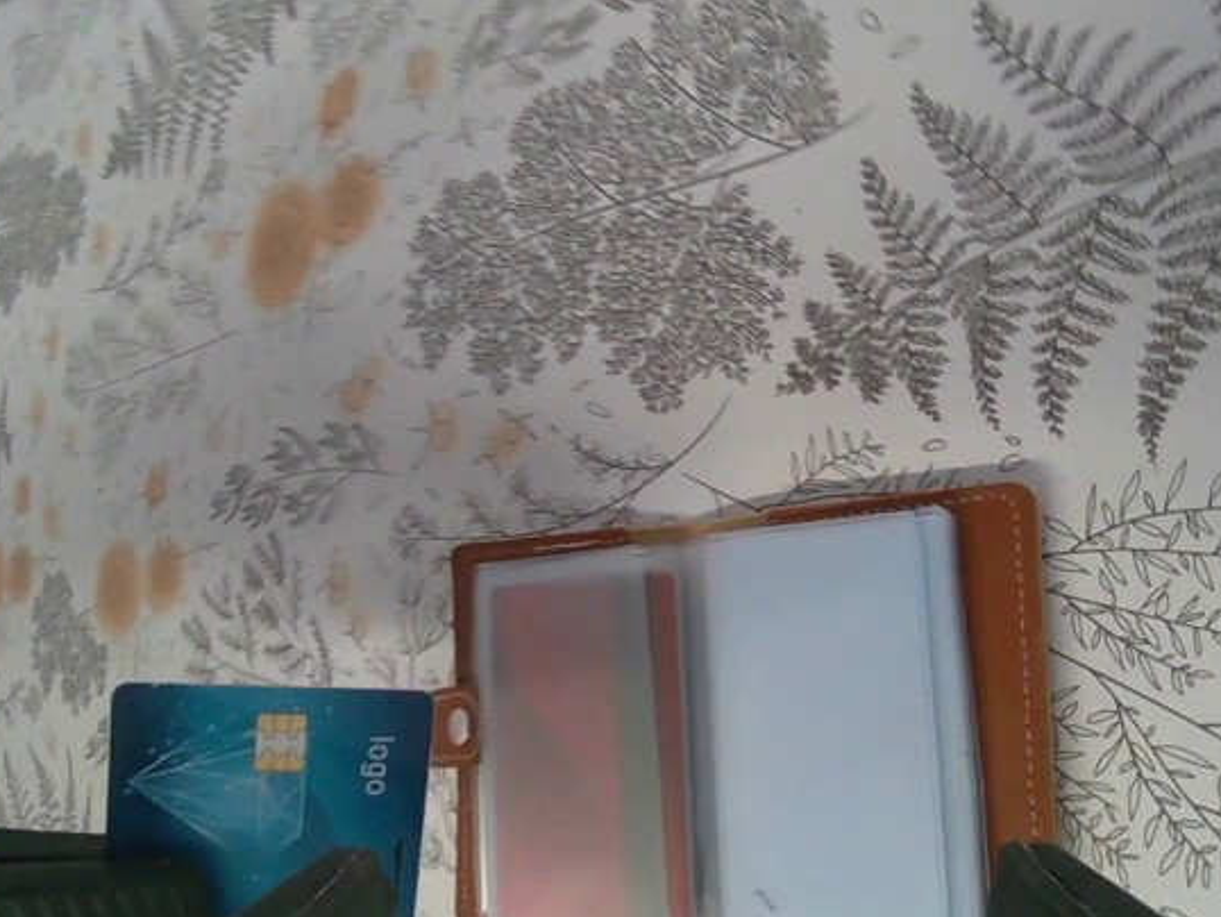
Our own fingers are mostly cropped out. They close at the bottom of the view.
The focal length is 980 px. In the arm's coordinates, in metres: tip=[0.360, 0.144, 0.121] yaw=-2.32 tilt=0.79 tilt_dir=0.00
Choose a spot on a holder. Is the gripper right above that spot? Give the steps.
Holder: at (1017, 657)
Going straight down, the gripper lands at: (1039, 778)
Error right in the picture ≈ -0.003 m
Error up in the picture ≈ 0.022 m
Picture right, in the arm's axes = (cos(yaw), sin(yaw)) = (cos(-2.32), sin(-2.32)) = (-0.681, -0.732)
Picture up, in the arm's axes = (-sin(yaw), cos(yaw)) = (0.732, -0.681)
Move = error right × picture right + error up × picture up = -0.003 × (-0.681, -0.732) + 0.022 × (0.732, -0.681) = (0.018, -0.013) m
Goal = tip + move = (0.360, 0.144) + (0.018, -0.013) = (0.378, 0.131) m
Length of the move = √(0.018² + (-0.013)²) = 0.022 m
Lined up (within 0.02 m)? 0.022 ≥ 0.02, so no
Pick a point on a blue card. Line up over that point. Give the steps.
Blue card: at (264, 784)
Going straight down, the gripper lands at: (1039, 778)
Error right in the picture ≈ -0.107 m
Error up in the picture ≈ 0.002 m
Picture right, in the arm's axes = (cos(yaw), sin(yaw)) = (cos(-2.32), sin(-2.32)) = (-0.681, -0.732)
Picture up, in the arm's axes = (-sin(yaw), cos(yaw)) = (0.732, -0.681)
Move = error right × picture right + error up × picture up = -0.107 × (-0.681, -0.732) + 0.002 × (0.732, -0.681) = (0.074, 0.077) m
Goal = tip + move = (0.360, 0.144) + (0.074, 0.077) = (0.434, 0.221) m
Length of the move = √(0.074² + 0.077²) = 0.107 m
Already lined up (within 0.02 m)? 0.107 ≥ 0.02, so no
